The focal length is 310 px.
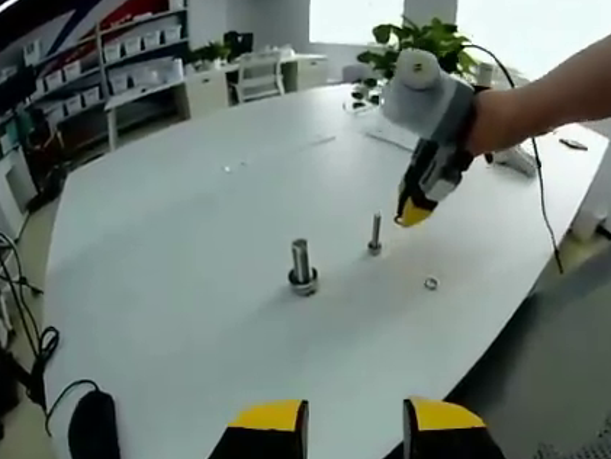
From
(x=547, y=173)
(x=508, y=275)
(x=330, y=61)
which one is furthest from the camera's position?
(x=330, y=61)

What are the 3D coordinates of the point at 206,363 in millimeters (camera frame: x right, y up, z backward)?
(-108, -136, -288)

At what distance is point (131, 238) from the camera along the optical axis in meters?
0.48

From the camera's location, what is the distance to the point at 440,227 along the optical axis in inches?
17.36

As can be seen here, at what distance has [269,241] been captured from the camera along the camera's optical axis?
44.0 cm

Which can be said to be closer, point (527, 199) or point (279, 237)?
point (279, 237)

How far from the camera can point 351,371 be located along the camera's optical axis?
271 millimetres

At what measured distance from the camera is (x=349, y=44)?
3283mm

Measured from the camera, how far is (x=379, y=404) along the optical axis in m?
0.24

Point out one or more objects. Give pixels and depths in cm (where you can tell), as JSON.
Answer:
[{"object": "black mouse", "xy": [93, 439]}, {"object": "stud", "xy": [375, 233], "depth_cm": 38.9}]

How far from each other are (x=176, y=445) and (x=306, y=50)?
4.62m

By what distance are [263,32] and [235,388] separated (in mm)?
5602

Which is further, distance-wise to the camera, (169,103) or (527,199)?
(169,103)

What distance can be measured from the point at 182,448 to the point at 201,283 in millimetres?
212

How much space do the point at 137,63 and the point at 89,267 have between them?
5.66 metres

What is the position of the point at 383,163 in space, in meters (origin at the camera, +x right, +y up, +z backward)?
(0.165, 0.145, -0.635)

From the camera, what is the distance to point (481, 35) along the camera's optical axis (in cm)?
181.3

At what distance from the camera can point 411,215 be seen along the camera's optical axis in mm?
327
